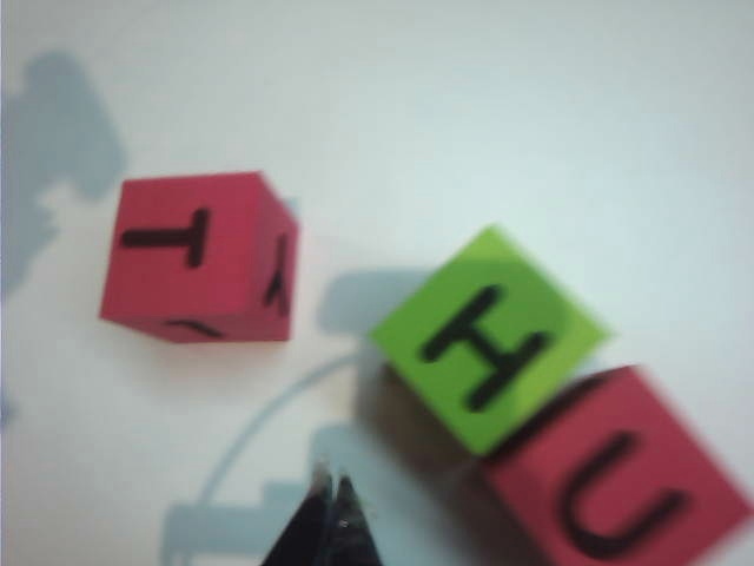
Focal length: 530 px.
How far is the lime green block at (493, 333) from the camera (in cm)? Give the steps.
Real span: about 5.2 cm
Endpoints: (423, 399), (551, 281)
Apparent span = sqrt((551 - 423)^2 + (399 - 281)^2) = 174 px
Distance = focal length * real span / apparent span = 530 * 5.2 / 174 = 15.8 cm
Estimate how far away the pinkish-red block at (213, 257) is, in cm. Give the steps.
Real span: about 6.7 cm
Endpoints: (110, 257), (295, 257)
Apparent span = 295 - 110 = 185 px
Distance = focal length * real span / apparent span = 530 * 6.7 / 185 = 19.2 cm
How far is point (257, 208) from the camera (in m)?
0.182
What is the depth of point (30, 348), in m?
0.235
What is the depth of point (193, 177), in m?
0.187
